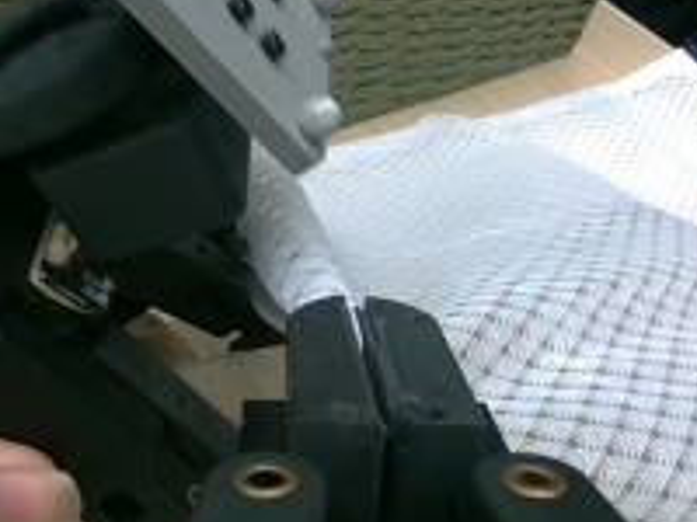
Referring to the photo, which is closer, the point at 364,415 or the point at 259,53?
the point at 364,415

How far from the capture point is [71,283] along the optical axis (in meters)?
0.127

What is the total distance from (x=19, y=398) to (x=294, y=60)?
7.1 centimetres

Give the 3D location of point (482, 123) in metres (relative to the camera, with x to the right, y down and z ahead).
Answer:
(0.070, -0.072, 0.412)

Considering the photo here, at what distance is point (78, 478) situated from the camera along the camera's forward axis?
133mm

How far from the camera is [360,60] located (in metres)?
0.370

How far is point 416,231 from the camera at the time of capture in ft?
1.127

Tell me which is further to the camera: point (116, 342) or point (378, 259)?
point (378, 259)

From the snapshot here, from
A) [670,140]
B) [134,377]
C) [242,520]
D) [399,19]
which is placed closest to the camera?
[242,520]

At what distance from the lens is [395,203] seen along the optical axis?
35.8 centimetres

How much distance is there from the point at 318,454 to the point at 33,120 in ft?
0.209

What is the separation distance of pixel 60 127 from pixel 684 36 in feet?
6.519

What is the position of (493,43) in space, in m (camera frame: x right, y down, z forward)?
(0.077, -0.117, 0.425)

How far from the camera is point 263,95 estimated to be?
10.1cm

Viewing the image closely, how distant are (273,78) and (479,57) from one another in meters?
0.341

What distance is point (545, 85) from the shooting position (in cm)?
45.2

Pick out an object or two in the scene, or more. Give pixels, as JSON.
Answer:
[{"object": "mesh bag", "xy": [681, 283]}]

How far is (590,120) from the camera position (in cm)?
42.6
